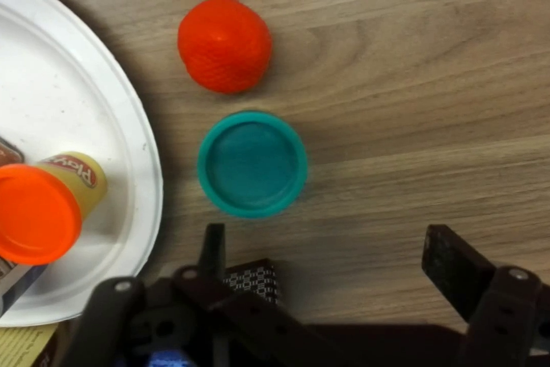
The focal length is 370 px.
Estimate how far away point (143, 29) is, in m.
0.201
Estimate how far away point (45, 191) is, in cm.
17.7
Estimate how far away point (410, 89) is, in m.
0.211
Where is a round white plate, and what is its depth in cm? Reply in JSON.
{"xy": [26, 74], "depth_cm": 20.7}
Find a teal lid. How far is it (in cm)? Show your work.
Pixel: (252, 164)
Edges: (197, 164), (307, 164)
Apparent size = 307 - 197 = 110 px
Real size ≈ 5.1 cm
Depth = focal length * real size / apparent size = 370 * 5.1 / 110 = 17.2 cm
